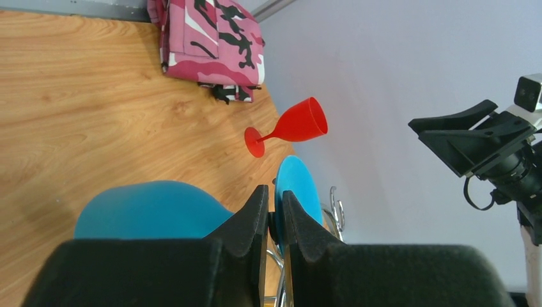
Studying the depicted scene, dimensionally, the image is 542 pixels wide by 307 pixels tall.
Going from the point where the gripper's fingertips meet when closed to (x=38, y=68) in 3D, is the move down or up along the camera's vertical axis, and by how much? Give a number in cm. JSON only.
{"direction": "up", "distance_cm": 11.5}

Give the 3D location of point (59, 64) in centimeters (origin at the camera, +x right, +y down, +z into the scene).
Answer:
(-25.3, -10.8, 31.9)

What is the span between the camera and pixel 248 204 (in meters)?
0.111

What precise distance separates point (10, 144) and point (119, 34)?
0.220m

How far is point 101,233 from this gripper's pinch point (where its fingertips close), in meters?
0.145

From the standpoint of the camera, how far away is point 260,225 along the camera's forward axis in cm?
9.1

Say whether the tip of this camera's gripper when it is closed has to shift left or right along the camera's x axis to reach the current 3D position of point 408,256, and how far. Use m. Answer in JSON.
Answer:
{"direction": "right", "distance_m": 0.017}

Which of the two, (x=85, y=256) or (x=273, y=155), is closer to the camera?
(x=85, y=256)

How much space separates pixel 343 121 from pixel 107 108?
0.620 metres

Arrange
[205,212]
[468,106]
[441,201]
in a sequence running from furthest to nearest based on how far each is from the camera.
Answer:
[441,201] → [468,106] → [205,212]

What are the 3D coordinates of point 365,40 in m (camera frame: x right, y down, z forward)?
(0.233, -0.301, 0.715)

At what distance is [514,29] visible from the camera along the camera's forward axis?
23.69 inches

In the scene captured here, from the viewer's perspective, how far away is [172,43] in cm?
43.0

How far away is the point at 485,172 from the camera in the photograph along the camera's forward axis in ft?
1.231

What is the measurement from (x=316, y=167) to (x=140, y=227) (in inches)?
29.45

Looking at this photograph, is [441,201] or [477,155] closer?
[477,155]

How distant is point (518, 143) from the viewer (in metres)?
0.340

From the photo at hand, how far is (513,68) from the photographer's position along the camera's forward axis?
24.69 inches

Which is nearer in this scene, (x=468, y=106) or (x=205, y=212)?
(x=205, y=212)

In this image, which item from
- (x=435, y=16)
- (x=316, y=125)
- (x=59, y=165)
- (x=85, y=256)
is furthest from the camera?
(x=435, y=16)

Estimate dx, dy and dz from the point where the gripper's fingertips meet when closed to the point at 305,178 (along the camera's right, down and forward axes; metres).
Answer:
(0.020, -0.004, 0.030)

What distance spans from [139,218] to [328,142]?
2.352 ft

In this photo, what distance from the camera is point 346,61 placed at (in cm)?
74.9

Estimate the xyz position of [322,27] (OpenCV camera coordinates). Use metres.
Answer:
(0.125, -0.347, 0.738)

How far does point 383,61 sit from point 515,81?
298 millimetres

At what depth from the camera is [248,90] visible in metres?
0.636

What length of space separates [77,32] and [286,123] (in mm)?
367
